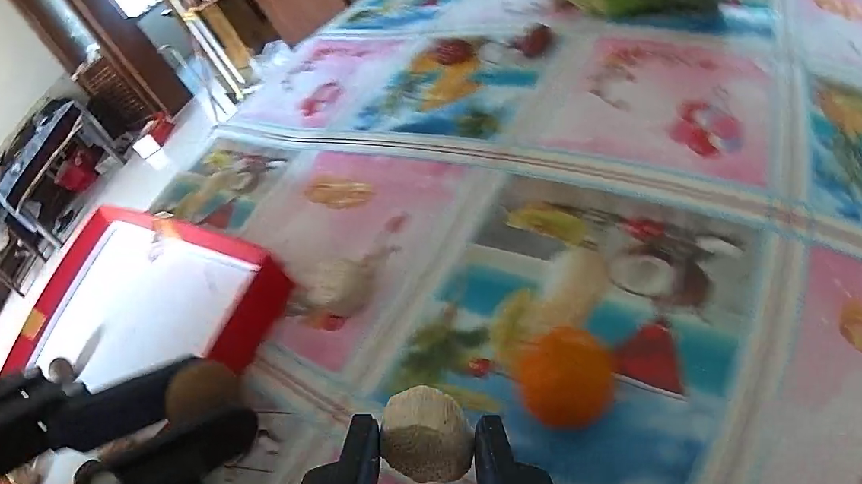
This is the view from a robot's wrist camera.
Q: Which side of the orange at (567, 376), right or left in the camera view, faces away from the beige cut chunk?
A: Right
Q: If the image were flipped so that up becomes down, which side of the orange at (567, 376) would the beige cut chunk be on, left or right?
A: Left
